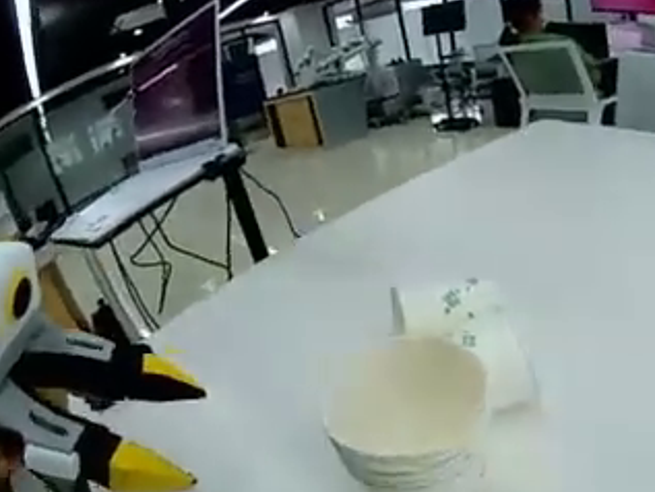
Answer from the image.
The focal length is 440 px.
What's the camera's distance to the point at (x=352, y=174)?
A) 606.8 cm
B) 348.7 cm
B) 348.7 cm
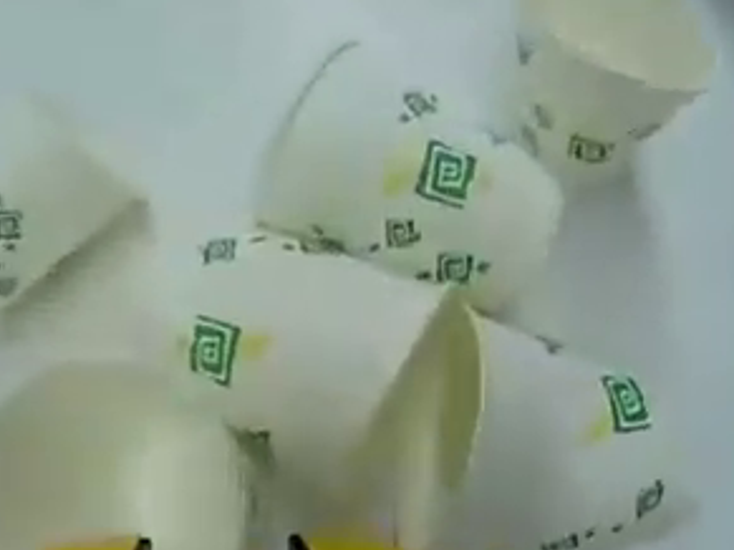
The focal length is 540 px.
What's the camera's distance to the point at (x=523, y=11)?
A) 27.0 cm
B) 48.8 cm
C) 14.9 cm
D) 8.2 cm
C) 14.9 cm
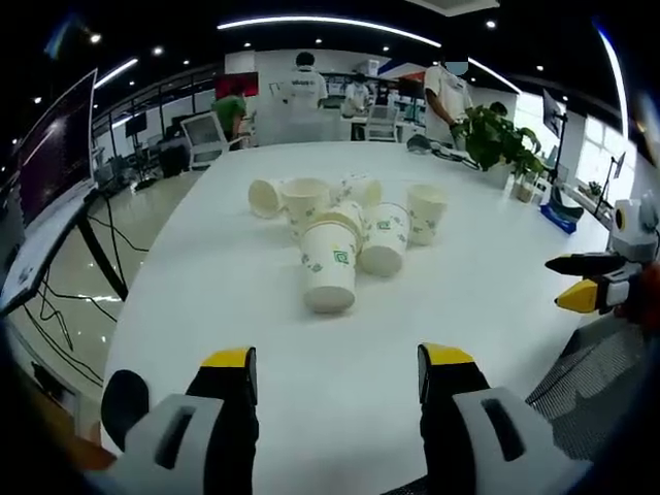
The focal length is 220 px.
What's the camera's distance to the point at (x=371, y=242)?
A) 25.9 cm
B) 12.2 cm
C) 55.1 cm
A) 25.9 cm
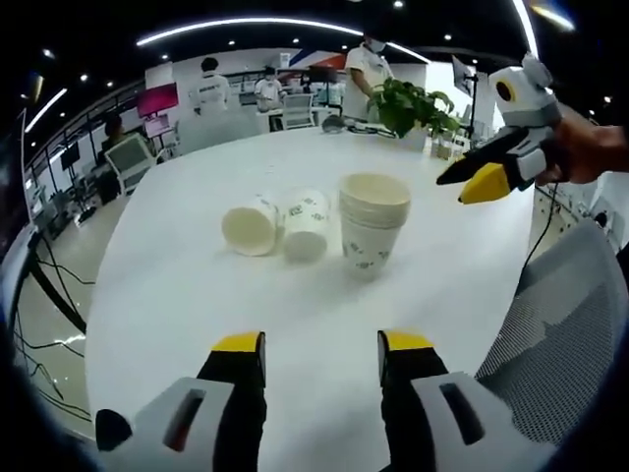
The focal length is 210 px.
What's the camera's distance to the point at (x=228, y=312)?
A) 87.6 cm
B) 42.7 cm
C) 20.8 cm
C) 20.8 cm
